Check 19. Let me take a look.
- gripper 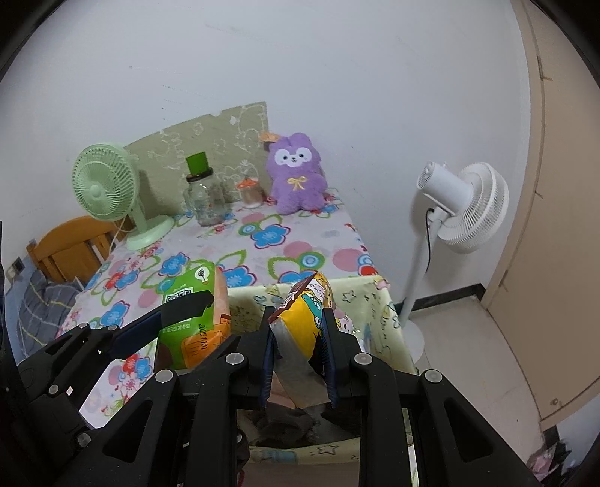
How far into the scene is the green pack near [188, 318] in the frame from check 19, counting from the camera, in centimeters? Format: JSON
{"result_cm": 12.0}
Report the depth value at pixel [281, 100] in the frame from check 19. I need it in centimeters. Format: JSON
{"result_cm": 50.9}
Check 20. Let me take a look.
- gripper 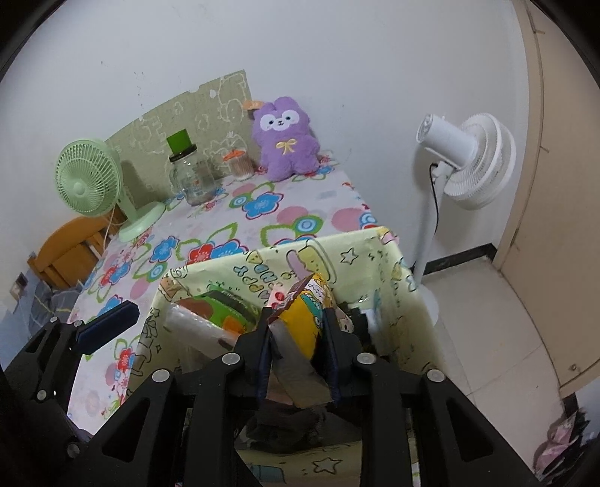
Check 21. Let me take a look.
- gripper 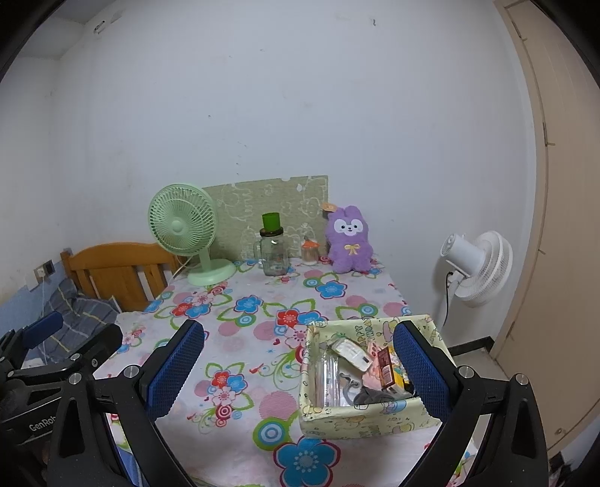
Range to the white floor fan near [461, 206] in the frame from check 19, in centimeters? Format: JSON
{"result_cm": 50.3}
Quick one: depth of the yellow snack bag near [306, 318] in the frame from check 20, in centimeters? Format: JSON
{"result_cm": 10.1}
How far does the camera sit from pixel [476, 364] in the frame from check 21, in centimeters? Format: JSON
{"result_cm": 95.6}
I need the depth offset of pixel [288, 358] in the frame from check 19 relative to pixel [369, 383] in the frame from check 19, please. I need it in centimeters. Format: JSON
{"result_cm": 3.0}
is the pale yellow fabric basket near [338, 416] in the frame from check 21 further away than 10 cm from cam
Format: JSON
{"result": true}
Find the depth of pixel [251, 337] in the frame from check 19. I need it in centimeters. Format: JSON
{"result_cm": 9.1}
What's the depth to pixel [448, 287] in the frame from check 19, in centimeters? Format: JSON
{"result_cm": 101.4}
